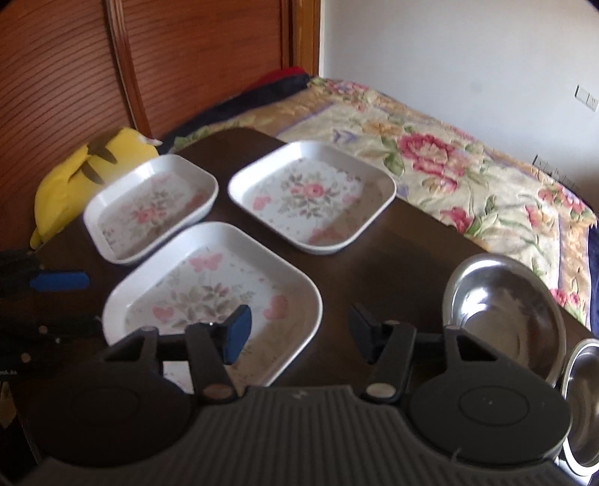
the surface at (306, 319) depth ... 20.4 cm
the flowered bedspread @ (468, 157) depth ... 88.7 cm
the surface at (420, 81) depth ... 158.6 cm
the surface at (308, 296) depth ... 21.0 cm
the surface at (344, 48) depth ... 175.3 cm
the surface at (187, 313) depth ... 21.2 cm
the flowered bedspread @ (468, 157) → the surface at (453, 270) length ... 88.7 cm
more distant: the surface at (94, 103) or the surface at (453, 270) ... The surface at (94, 103)
